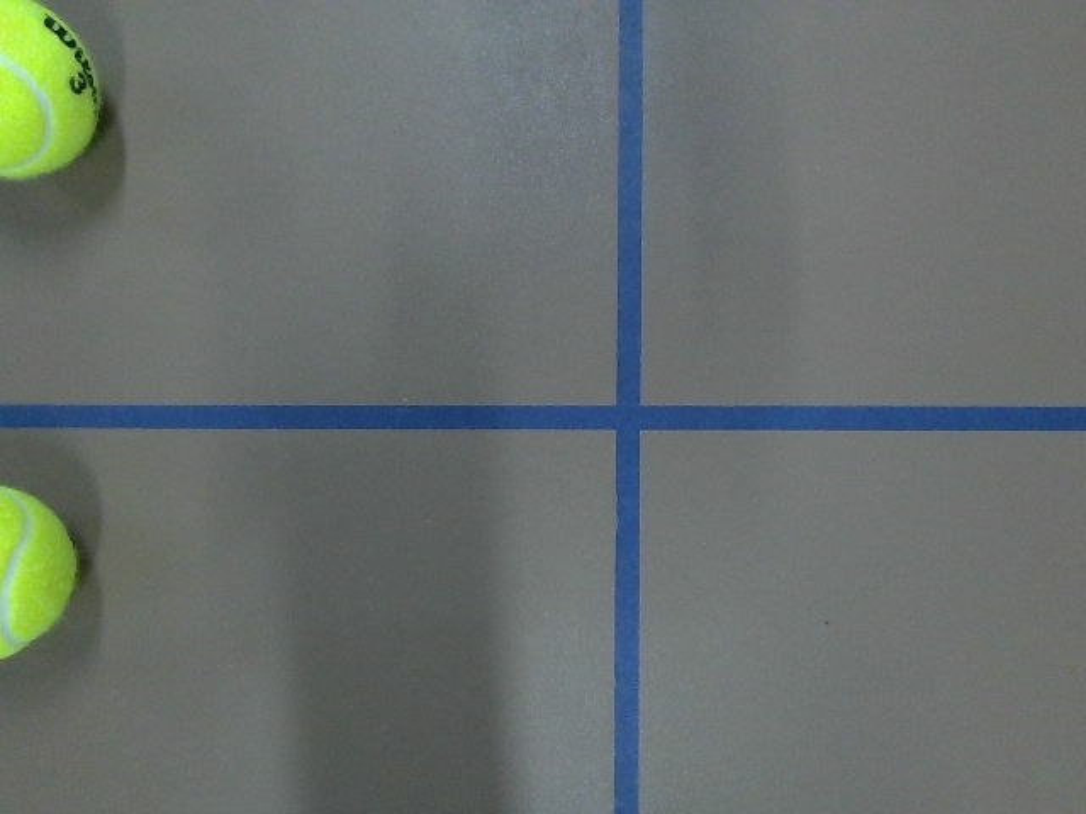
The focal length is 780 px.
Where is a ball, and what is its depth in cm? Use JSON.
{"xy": [36, 543], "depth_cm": 29.2}
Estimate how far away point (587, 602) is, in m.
0.329
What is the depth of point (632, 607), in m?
0.328
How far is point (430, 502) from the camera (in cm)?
33.1
